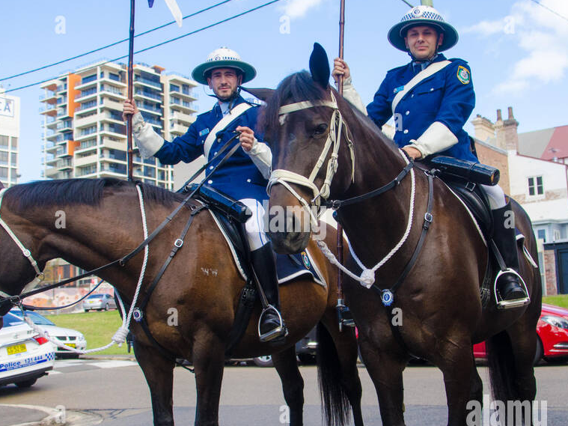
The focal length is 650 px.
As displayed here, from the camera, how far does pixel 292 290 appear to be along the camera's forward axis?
4879 mm

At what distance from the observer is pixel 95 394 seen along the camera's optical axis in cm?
1318

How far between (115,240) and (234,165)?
1.40 metres

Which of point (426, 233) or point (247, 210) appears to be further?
point (247, 210)

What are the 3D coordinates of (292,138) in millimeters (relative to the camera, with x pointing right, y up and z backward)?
(42, 375, -3348)

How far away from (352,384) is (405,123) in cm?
222

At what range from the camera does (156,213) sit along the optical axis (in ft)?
15.0

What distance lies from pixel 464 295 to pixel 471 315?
0.46 feet

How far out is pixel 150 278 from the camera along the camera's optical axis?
4296mm

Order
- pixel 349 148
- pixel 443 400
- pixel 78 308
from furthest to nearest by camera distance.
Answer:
pixel 78 308, pixel 443 400, pixel 349 148

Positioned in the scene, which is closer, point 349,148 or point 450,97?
point 349,148

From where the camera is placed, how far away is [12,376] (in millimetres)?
13069

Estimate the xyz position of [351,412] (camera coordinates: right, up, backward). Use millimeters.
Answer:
(601, -1780, -5714)

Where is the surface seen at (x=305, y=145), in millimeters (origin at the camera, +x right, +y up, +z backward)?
(111, 341, -3353)

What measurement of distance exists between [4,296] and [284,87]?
235 cm

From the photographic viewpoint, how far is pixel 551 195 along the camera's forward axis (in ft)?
175

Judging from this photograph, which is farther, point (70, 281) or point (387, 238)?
point (70, 281)

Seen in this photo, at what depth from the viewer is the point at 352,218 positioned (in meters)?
3.79

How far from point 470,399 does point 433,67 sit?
2250mm

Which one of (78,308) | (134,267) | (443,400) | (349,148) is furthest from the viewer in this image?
(78,308)

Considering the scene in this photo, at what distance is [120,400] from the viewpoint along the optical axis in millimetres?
12209

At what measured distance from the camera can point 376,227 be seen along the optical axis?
3.76 m

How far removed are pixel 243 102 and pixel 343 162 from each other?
2228 millimetres
